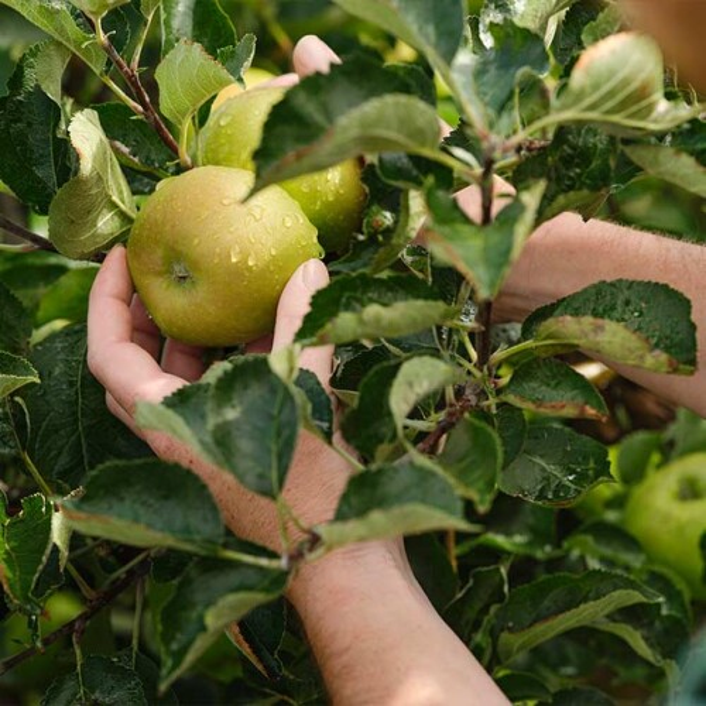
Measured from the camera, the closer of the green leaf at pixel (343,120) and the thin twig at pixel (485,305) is the green leaf.
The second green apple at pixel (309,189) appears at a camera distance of 75.8 cm.
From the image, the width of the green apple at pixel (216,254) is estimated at 7.7 cm.
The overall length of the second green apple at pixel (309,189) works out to 8.2 cm.
